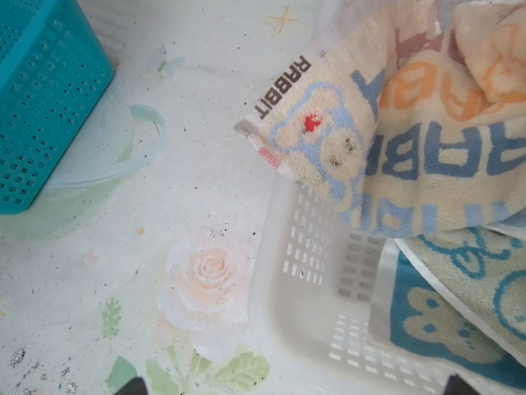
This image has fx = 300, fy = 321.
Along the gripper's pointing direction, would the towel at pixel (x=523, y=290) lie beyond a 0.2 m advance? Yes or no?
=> no
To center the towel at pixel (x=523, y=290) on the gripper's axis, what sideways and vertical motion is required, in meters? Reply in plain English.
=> It's 0.155 m to the right and 0.040 m down in the gripper's frame.
